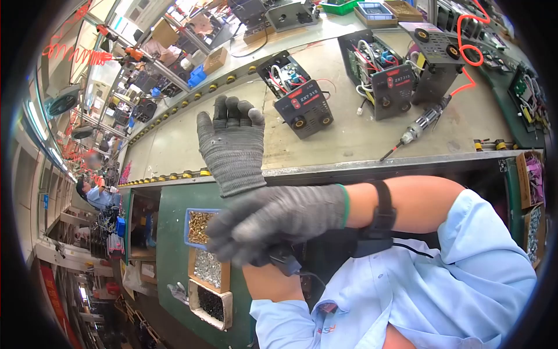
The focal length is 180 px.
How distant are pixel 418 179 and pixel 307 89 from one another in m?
0.299

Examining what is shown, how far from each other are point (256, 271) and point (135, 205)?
270.4cm

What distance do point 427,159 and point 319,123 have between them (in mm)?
313

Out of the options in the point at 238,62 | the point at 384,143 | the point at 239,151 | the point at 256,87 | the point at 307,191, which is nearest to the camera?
the point at 307,191

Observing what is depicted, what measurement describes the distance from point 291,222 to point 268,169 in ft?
1.195

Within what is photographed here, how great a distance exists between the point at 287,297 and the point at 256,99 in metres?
0.766

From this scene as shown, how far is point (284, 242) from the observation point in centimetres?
22.7

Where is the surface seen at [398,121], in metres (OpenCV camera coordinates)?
(0.318, -0.149, 0.410)

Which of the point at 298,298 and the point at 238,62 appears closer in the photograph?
the point at 298,298

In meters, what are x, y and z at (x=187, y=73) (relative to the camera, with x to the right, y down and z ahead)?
(-0.709, -0.730, 0.993)

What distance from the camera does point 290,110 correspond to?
0.405 m

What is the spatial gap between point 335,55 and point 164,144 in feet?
4.081

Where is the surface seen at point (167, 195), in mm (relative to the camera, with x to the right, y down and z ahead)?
(-576, 98, 733)

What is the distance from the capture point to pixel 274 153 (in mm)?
547

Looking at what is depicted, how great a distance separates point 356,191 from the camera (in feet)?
0.691

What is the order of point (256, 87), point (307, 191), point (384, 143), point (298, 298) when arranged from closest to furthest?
1. point (307, 191)
2. point (298, 298)
3. point (384, 143)
4. point (256, 87)

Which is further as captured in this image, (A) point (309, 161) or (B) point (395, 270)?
(A) point (309, 161)

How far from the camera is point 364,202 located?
0.206 meters

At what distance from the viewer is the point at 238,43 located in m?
0.954

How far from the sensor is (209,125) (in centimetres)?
24.4

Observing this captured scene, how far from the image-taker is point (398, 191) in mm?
204

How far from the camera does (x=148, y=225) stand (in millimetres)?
1330
